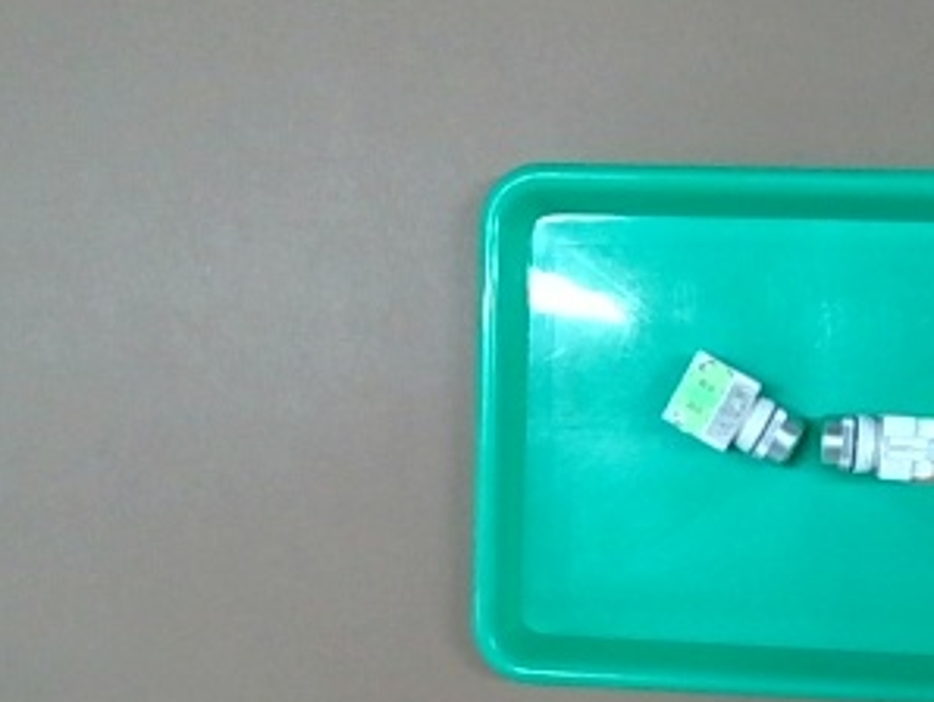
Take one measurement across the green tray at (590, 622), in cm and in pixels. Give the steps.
Physical size ≈ 25.3 cm
Edge pixels: (833, 701), (846, 172)
Size in the image = sqrt((846 - 833)^2 + (701 - 172)^2) = 529 px
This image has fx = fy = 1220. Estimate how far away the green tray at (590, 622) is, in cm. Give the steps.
Distance from the camera = focal length * physical size / size in the image = 1220 * 25.3 / 529 = 58.3 cm
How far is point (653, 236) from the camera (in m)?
0.596
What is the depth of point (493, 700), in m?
0.637
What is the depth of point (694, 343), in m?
0.601
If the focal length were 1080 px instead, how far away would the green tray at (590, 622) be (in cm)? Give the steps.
Distance from the camera = focal length * physical size / size in the image = 1080 * 25.3 / 529 = 51.7 cm
